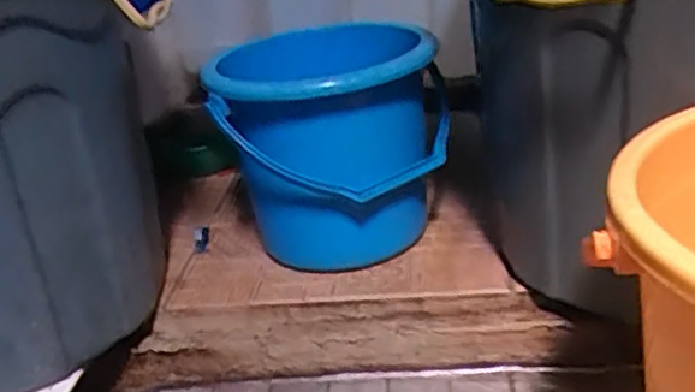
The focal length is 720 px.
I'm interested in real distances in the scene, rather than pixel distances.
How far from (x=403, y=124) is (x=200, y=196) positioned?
385 mm

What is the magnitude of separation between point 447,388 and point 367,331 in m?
0.11

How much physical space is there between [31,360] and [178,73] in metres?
0.54

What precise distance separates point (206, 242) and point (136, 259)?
0.21 metres

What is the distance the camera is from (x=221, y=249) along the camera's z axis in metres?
0.99

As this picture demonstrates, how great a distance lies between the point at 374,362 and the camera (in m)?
0.80

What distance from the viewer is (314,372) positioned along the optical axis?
32.01 inches

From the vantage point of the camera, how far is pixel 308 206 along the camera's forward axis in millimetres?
850

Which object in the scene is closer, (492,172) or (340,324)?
(340,324)

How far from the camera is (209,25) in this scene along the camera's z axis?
1.06m

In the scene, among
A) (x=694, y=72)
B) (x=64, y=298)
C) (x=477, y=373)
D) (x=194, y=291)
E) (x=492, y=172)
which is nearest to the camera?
(x=694, y=72)

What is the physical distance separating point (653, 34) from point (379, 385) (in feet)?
1.51

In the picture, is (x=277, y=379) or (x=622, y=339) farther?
(x=277, y=379)

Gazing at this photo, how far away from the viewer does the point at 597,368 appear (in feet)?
2.46

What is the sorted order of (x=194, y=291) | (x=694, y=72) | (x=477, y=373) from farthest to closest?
(x=194, y=291) → (x=477, y=373) → (x=694, y=72)

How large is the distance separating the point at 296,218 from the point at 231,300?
12.5cm

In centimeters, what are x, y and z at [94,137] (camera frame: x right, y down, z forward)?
(-24.5, -5.6, 69.6)

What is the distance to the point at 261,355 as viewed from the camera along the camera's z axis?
81.9 centimetres

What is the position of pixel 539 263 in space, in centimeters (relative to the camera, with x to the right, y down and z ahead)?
(28.0, 9.9, 105.2)

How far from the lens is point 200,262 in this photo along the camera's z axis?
950mm

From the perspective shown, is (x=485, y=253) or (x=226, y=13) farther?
(x=226, y=13)

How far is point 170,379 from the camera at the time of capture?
32.88 inches

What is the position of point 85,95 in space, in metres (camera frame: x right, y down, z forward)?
(-0.247, -0.095, 0.681)
